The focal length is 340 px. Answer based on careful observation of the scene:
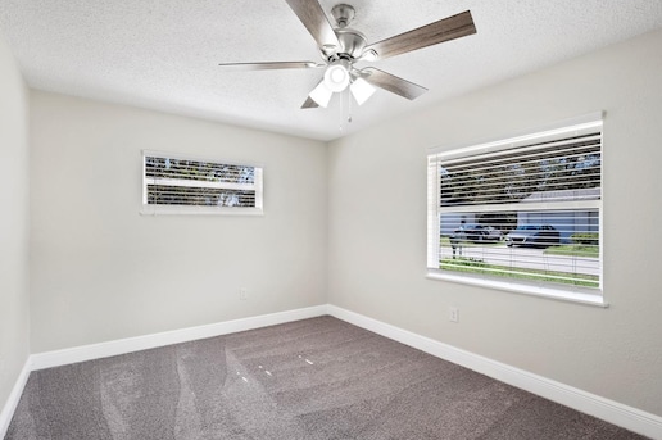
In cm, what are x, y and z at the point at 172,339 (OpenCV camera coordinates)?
(-162, 121, 337)

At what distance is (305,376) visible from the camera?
109 inches

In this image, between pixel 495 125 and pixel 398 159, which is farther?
pixel 398 159

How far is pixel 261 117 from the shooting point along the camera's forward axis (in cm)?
358

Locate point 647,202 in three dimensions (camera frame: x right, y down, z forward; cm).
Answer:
(189, -11, 220)

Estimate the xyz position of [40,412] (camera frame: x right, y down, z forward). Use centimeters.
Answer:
(-190, 126, 210)

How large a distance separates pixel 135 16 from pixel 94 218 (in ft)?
6.37

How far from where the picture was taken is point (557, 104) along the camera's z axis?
257 centimetres

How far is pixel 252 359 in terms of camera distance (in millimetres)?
3060

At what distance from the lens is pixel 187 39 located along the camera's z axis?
2078mm

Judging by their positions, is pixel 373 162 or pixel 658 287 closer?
pixel 658 287

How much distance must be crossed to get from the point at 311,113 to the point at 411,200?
1345mm

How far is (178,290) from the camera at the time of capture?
345 centimetres

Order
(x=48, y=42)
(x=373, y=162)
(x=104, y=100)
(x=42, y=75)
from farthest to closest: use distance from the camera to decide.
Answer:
1. (x=373, y=162)
2. (x=104, y=100)
3. (x=42, y=75)
4. (x=48, y=42)

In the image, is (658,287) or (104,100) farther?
(104,100)

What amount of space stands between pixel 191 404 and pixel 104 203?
1984 millimetres

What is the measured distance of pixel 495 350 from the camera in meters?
2.87

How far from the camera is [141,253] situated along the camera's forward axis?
3238mm

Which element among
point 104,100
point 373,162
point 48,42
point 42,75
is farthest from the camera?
point 373,162

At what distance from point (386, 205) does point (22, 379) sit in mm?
3504

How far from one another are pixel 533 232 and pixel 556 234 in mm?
156

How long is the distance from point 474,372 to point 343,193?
7.93ft

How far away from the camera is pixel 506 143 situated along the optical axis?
2905 millimetres
